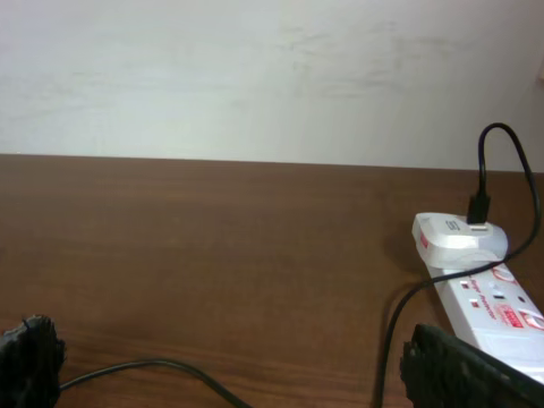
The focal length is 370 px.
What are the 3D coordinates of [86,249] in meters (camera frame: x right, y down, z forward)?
(-0.213, 0.053, 0.403)

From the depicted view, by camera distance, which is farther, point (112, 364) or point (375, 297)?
point (375, 297)

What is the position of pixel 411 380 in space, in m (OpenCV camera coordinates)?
(0.036, 0.045, 0.098)

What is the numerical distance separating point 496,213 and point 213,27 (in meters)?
0.466

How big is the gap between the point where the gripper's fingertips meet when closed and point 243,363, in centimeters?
21.1

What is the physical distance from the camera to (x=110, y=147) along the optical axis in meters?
0.638

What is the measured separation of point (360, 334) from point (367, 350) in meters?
0.016

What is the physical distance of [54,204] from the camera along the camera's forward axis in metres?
0.488

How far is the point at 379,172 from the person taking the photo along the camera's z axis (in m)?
0.604

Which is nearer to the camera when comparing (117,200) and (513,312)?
(513,312)

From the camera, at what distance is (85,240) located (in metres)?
0.418

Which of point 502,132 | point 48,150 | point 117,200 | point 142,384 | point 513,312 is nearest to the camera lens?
point 142,384

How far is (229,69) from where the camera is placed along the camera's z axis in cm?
56.7

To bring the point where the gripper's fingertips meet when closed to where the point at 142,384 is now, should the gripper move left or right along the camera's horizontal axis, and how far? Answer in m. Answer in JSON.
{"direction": "left", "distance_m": 0.087}

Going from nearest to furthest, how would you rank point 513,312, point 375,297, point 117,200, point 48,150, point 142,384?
point 142,384 < point 513,312 < point 375,297 < point 117,200 < point 48,150

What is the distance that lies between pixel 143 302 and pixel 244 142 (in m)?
0.355

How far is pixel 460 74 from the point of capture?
56.1 centimetres

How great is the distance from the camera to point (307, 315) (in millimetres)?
333

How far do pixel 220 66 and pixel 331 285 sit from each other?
0.380 m

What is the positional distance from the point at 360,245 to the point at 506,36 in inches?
14.59

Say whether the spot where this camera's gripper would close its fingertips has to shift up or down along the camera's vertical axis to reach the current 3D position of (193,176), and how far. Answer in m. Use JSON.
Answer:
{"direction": "up", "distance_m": 0.079}

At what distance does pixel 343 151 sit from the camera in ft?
2.045

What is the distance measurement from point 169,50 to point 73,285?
1.254ft

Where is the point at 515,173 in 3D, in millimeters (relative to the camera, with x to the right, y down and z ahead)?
(378, -47, 611)

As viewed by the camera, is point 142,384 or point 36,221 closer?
point 142,384

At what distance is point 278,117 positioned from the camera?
23.65 inches

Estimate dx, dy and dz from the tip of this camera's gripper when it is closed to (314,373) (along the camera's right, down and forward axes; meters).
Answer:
(0.041, 0.093, 0.187)
